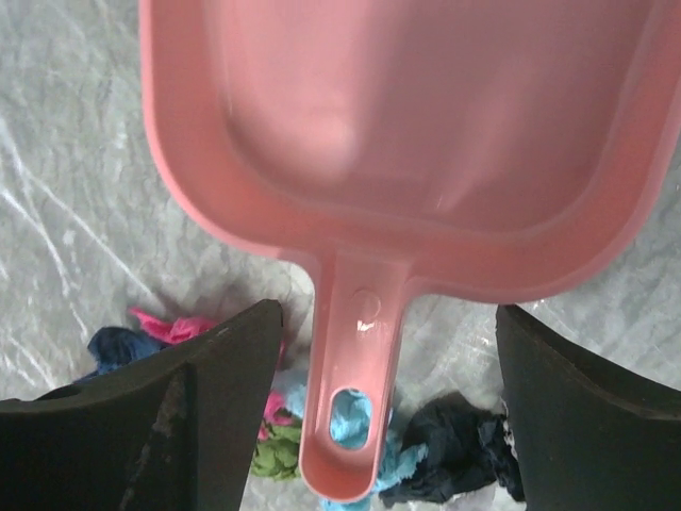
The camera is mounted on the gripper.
With respect to the gripper tips, the lateral displacement of the pink dustpan is one centimetre to the right.
Along where the gripper points, the separation between its tips and the pink dustpan is four centimetres.
